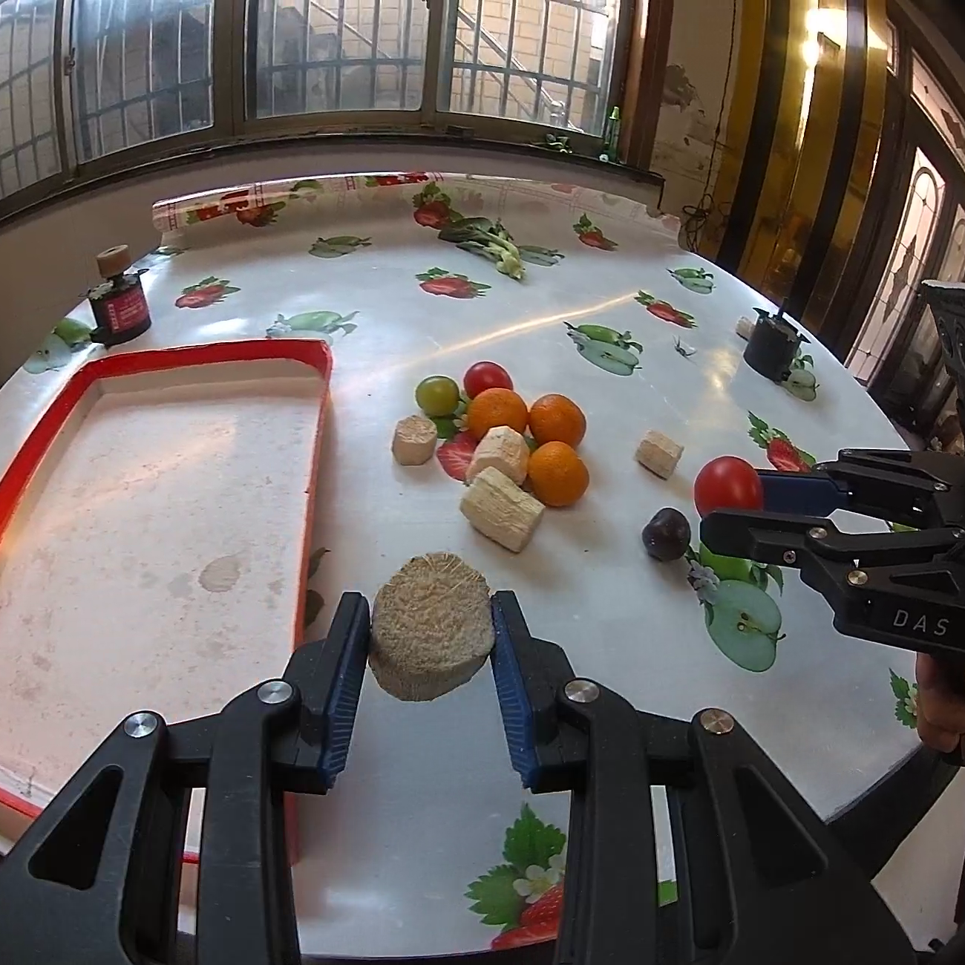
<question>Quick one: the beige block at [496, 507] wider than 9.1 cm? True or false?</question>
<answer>false</answer>
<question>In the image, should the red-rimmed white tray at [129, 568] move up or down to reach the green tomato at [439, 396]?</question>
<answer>up</answer>
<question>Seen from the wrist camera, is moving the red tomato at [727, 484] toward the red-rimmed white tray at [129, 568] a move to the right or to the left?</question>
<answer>left</answer>
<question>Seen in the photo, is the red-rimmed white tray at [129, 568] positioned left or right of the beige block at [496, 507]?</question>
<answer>left</answer>
